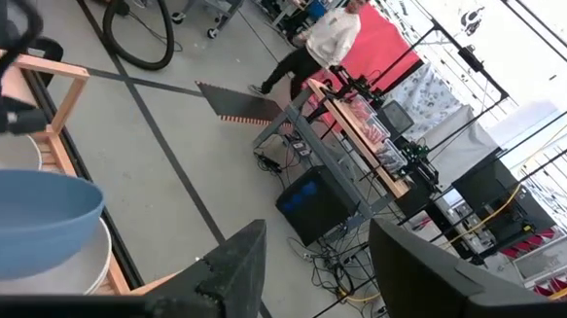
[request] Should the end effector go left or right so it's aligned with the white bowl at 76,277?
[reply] left
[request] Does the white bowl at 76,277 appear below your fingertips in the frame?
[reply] yes
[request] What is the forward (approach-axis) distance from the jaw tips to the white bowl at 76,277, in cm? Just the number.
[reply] 21.2
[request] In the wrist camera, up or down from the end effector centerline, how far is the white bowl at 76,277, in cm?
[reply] down: 18.9
